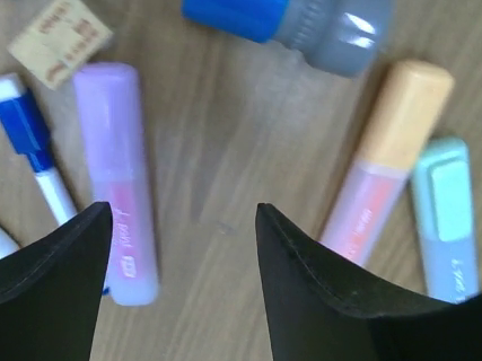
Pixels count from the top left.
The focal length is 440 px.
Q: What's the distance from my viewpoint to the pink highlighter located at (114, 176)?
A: Roughly 6.9 inches.
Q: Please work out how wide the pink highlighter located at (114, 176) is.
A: Roughly 0.9 inches.
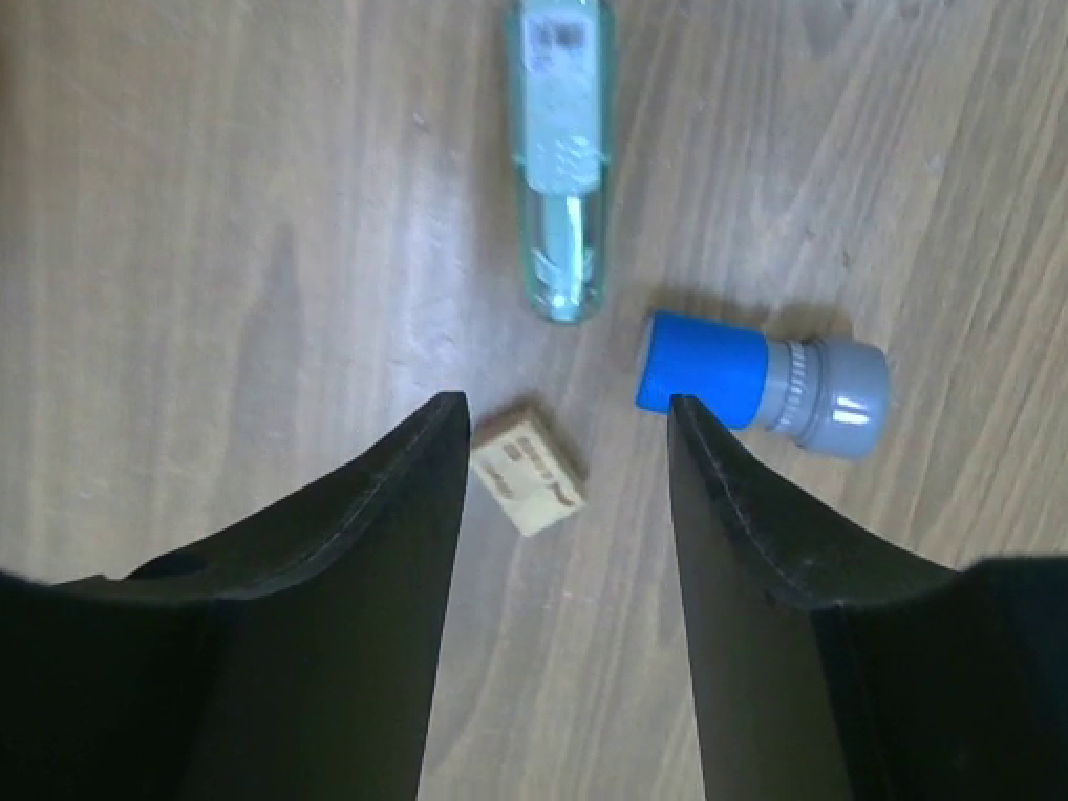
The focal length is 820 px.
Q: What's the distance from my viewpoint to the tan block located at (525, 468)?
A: Roughly 9.2 inches.
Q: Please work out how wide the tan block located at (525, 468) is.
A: Roughly 1.0 inches.
